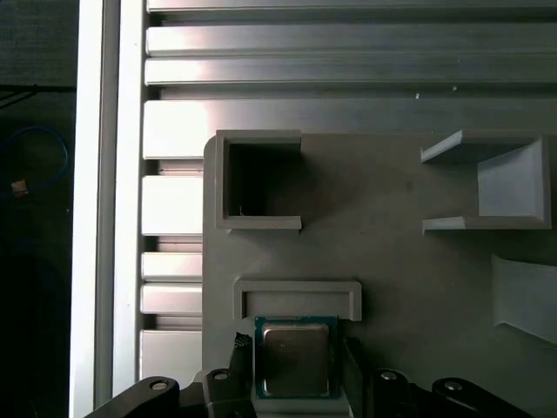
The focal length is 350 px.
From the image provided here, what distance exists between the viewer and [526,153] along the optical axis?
5.27 inches

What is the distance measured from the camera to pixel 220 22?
184 mm

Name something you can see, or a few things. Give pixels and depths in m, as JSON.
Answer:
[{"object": "cpu", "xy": [296, 359], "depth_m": 0.152}, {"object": "grey fixture plate", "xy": [392, 262], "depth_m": 0.167}]

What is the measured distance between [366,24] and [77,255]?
194 millimetres

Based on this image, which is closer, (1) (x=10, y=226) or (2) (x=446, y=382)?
(2) (x=446, y=382)

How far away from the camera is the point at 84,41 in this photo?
0.600 feet

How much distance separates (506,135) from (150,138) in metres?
0.16

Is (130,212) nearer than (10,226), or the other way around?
(130,212)

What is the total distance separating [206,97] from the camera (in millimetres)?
183

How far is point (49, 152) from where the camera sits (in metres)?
1.07

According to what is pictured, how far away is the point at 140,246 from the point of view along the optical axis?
18.0cm

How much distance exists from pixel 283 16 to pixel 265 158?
83mm

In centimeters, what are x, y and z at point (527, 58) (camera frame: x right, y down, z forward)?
(12.9, -8.0, 17.6)

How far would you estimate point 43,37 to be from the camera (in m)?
1.08

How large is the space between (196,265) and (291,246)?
0.05 metres

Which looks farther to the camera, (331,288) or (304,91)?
(304,91)

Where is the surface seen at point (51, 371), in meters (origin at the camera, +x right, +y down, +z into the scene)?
(-0.692, 0.482, 1.037)

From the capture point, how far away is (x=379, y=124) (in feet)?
0.58
